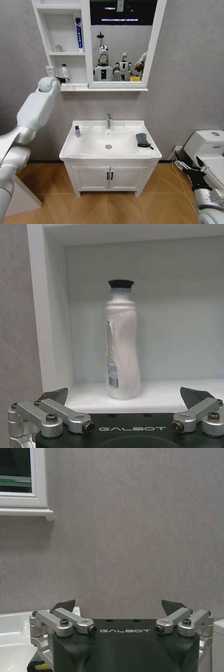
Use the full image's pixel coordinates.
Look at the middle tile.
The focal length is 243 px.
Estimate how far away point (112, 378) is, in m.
0.304
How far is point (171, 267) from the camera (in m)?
0.349
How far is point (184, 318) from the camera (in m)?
0.359
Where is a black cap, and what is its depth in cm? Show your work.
Pixel: (121, 283)
Opposite edges: (109, 283), (133, 283)
Apparent span = 133 − 109 = 24 px
True span ≈ 2.9 cm
Depth = focal length × true span ÷ apparent span = 243 × 2.9 ÷ 24 = 29.4 cm
